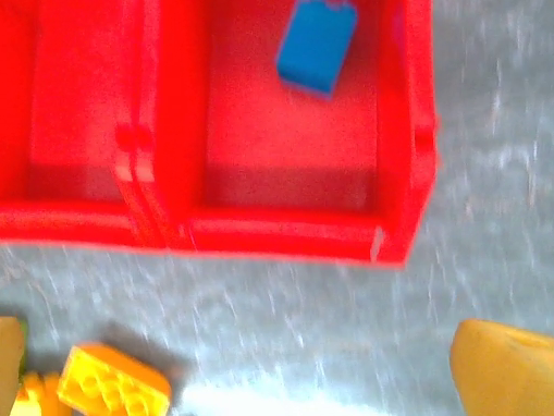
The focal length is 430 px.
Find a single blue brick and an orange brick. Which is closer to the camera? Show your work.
Single blue brick: at (317, 44), depth ~ 21.3 cm
Orange brick: at (114, 391), depth ~ 24.7 cm
Depths: 21.3 < 24.7
Closer: single blue brick
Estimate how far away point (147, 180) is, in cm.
18.1
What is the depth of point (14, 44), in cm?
26.4
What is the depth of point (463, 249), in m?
0.229
